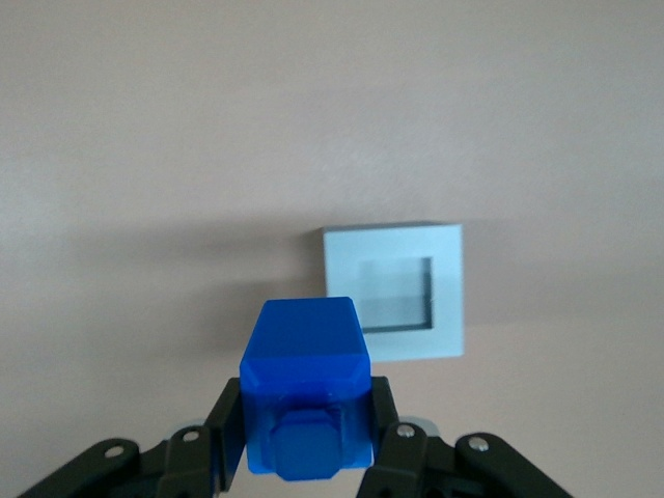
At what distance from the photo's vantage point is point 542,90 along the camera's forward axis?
33.5cm

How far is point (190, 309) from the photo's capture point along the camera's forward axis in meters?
0.34

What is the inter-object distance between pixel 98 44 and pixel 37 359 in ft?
0.87

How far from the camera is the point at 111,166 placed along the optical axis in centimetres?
32.3

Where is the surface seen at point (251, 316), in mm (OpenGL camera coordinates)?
(-73, -58, -344)

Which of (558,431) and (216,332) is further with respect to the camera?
(558,431)

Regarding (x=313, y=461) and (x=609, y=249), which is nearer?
(x=313, y=461)

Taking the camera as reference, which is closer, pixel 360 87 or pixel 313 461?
pixel 313 461

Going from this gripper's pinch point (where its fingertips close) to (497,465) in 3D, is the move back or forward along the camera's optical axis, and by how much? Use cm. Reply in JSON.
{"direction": "back", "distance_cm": 6.5}

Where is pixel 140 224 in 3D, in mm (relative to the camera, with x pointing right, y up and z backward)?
(-162, 21, -330)

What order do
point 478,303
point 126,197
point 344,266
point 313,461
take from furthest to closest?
1. point 478,303
2. point 126,197
3. point 344,266
4. point 313,461

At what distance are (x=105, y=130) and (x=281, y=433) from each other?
299mm

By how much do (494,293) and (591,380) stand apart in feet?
0.42

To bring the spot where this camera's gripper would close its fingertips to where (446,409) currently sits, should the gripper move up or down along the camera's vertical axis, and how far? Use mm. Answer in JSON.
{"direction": "down", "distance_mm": 92}

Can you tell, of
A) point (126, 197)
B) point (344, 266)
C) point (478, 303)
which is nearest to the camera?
point (344, 266)

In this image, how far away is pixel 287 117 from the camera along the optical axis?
32.6 centimetres

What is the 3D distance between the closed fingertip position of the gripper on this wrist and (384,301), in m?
0.13

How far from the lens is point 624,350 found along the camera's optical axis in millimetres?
366

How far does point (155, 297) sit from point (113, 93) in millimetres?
168

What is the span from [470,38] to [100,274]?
1.198 feet

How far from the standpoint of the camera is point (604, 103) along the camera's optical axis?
33.9cm

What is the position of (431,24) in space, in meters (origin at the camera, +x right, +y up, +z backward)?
(0.077, 0.185, -0.324)

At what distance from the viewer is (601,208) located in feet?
1.15

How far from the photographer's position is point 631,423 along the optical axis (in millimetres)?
375

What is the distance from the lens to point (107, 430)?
1.140 ft

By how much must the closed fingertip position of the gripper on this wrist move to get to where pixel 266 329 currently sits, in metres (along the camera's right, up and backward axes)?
(-0.020, 0.020, -0.014)

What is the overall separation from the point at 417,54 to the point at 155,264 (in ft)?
0.91
